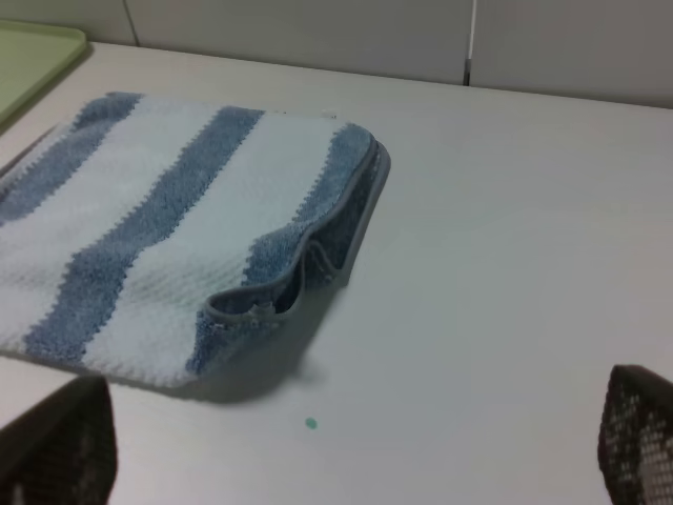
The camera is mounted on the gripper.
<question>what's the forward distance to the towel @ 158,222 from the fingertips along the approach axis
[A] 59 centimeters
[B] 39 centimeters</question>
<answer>B</answer>
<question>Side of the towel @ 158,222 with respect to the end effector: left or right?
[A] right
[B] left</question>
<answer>B</answer>
